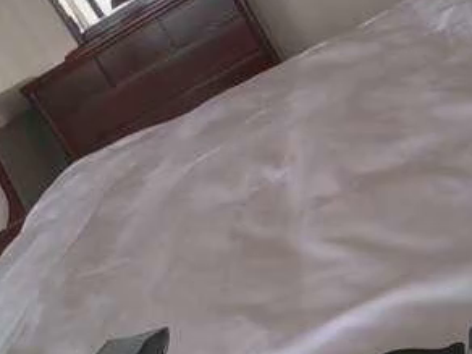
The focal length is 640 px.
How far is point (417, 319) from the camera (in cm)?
44.7
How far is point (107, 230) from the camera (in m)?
0.99
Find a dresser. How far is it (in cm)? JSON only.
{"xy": [191, 44], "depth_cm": 297.8}
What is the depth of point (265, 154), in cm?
91.1
